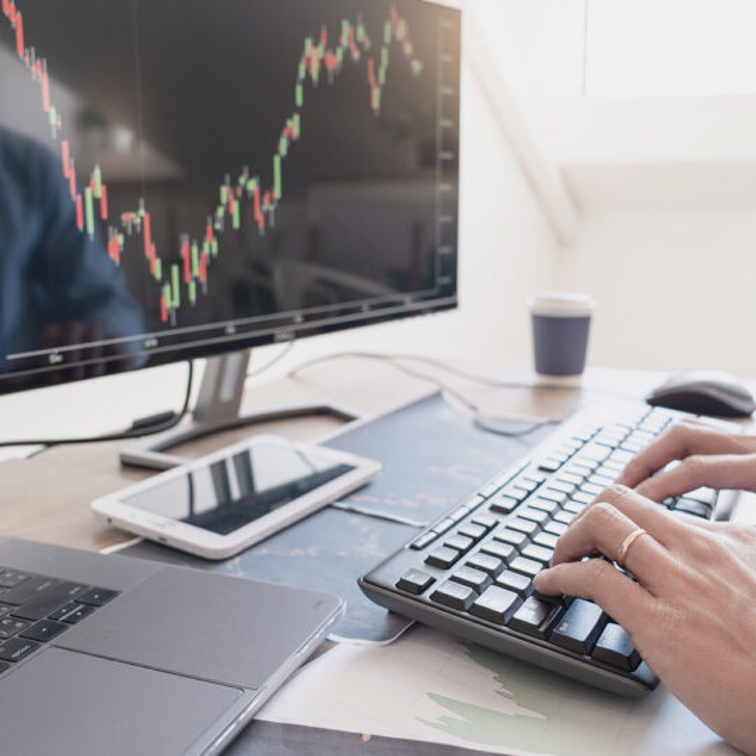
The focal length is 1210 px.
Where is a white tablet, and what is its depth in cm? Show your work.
Position in the image: (235, 494)
Opposite edges: (109, 522), (378, 464)
Size in the image = √((378 - 109)² + (522 - 464)²) = 275 px
Real size ≈ 21.2 cm
Depth = focal length · real size / size in the image = 1210 · 21.2 / 275 = 93.3 cm
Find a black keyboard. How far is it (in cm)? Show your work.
Position in the image: (521, 545)
Opposite edges: (443, 629), (678, 416)
Size in the image = √((678 - 443)² + (629 - 416)²) = 317 px
Real size ≈ 20.7 cm
Depth = focal length · real size / size in the image = 1210 · 20.7 / 317 = 79.0 cm
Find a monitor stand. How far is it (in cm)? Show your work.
Position in the image: (219, 415)
Opposite edges: (121, 454), (333, 403)
Size in the image = √((333 - 121)² + (454 - 403)²) = 218 px
Real size ≈ 20.2 cm
Depth = focal length · real size / size in the image = 1210 · 20.2 / 218 = 112.1 cm
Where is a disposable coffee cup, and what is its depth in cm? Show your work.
Position in the image: (560, 332)
Opposite edges: (559, 375), (560, 291)
Size in the image = √((560 - 559)² + (375 - 291)²) = 84 px
Real size ≈ 9.2 cm
Depth = focal length · real size / size in the image = 1210 · 9.2 / 84 = 132.5 cm
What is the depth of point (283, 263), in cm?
106.1
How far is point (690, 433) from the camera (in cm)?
93.9
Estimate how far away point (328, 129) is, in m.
1.08
